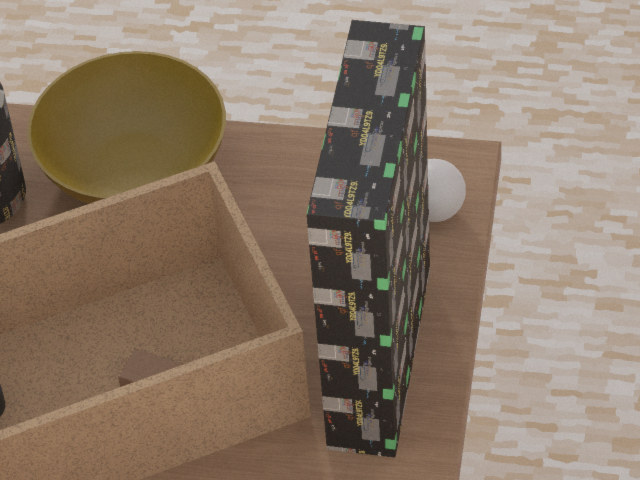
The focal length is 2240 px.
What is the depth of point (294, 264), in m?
1.998
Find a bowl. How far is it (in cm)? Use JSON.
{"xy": [125, 123], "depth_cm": 210.8}
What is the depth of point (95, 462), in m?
1.819
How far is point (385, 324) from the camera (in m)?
1.720
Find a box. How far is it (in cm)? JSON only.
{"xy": [371, 236], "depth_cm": 164.0}
